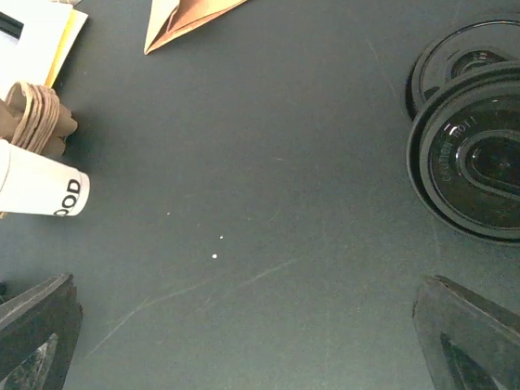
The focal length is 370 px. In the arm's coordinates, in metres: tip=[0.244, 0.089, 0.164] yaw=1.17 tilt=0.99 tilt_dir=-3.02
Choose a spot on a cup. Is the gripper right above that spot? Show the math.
Cup: at (22, 188)
Spot straight below the gripper: (408, 300)
Gap right in the image ~ -0.378 m
Gap up in the image ~ 0.120 m
Image right, in the arm's axes = (cos(yaw), sin(yaw)) = (cos(1.17), sin(1.17)) = (0.390, 0.921)
Image up, in the arm's axes = (-sin(yaw), cos(yaw)) = (-0.921, 0.390)
Move = gap right * image right + gap up * image up = -0.378 * (0.390, 0.921) + 0.120 * (-0.921, 0.390) = (-0.258, -0.301) m
New position = tip + move = (0.244, 0.089) + (-0.258, -0.301) = (-0.014, -0.212) m
Distance to move = sqrt((-0.258)**2 + (-0.301)**2) = 0.396 m
Lined up (within 0.02 m)? 0.396 >= 0.02, so no
